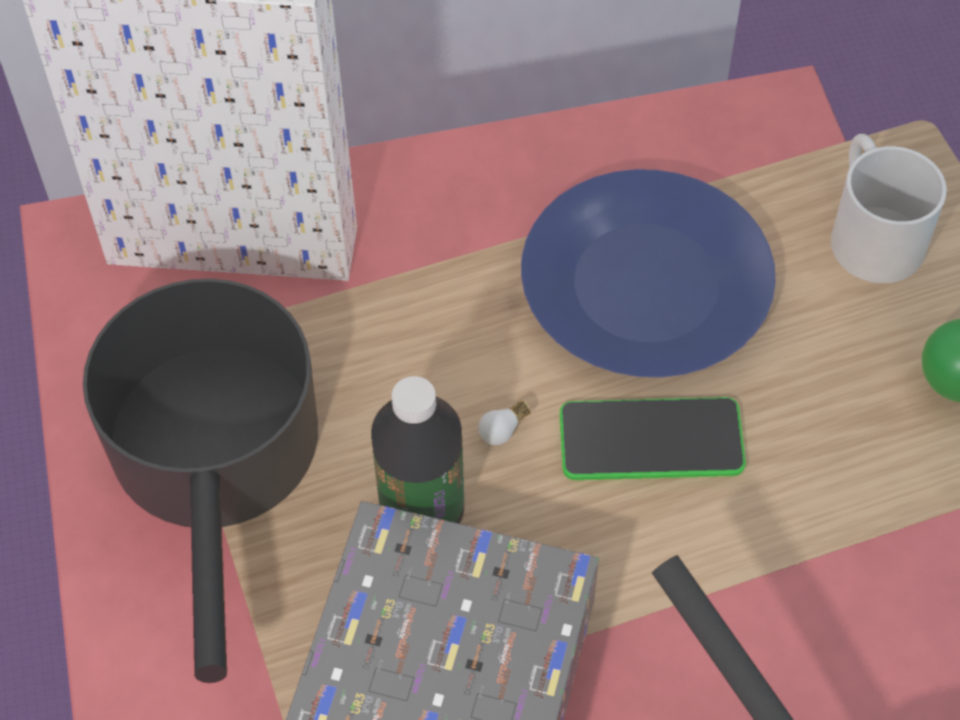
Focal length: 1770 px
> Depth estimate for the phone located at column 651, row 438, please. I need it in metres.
1.39 m or so.
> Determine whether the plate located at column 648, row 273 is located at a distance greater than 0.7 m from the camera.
Yes.
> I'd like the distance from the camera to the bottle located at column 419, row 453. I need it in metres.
1.24 m.
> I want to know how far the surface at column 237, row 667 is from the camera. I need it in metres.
That's 1.30 m.
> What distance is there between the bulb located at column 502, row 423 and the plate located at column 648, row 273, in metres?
Around 0.20 m, point to point.
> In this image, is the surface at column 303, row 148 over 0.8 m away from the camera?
Yes.
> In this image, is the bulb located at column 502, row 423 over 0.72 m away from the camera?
Yes.
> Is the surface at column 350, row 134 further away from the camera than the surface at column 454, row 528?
Yes.
